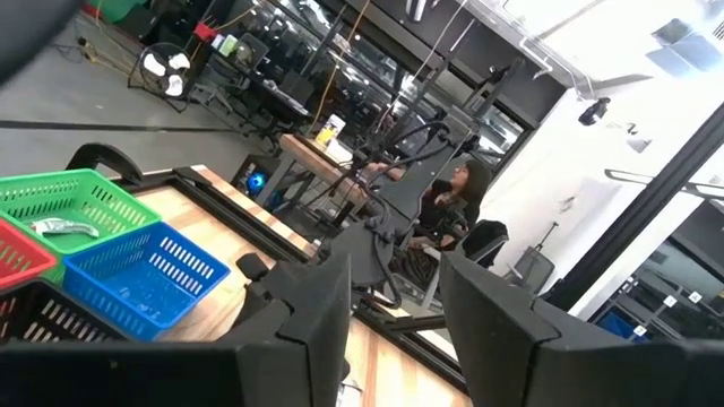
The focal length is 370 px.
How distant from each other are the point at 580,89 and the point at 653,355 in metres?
4.409

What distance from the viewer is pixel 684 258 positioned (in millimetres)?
3504

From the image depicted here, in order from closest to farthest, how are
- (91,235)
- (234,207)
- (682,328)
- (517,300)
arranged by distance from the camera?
(517,300)
(91,235)
(234,207)
(682,328)

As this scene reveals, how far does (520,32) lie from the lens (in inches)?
142.01

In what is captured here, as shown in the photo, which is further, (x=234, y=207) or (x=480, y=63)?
(x=480, y=63)

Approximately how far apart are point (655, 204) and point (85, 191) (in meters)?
0.856

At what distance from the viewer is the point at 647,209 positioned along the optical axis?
611mm

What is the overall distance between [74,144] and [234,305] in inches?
90.91

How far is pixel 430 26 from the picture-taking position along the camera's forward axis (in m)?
3.732

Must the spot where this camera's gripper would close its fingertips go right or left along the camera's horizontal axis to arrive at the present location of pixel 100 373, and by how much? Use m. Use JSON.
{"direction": "left", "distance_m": 0.036}

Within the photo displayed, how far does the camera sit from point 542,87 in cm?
384.9

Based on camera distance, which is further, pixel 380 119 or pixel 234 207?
pixel 380 119

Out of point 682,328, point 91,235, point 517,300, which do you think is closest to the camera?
point 517,300

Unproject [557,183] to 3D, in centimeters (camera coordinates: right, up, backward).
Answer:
(194.5, 23.7, -368.1)

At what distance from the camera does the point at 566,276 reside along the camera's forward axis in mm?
668

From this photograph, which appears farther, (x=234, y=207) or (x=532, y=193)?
(x=532, y=193)

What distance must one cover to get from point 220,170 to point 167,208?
2.850m

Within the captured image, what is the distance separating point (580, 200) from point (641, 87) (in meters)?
1.199

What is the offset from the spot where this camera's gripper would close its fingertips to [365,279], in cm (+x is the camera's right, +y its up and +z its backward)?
(-0.9, -5.5, -26.7)

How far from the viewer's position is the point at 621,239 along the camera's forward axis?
0.629 m

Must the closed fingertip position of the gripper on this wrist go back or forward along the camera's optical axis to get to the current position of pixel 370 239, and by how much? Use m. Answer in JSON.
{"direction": "forward", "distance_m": 0.285}

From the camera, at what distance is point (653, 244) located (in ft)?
11.135

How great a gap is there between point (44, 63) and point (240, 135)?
2057mm

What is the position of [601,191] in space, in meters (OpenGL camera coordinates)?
(2.316, 0.153, -3.557)

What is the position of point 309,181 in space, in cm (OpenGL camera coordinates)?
(-43.8, 20.5, -292.8)

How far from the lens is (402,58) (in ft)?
12.466

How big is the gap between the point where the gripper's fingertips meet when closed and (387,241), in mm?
304
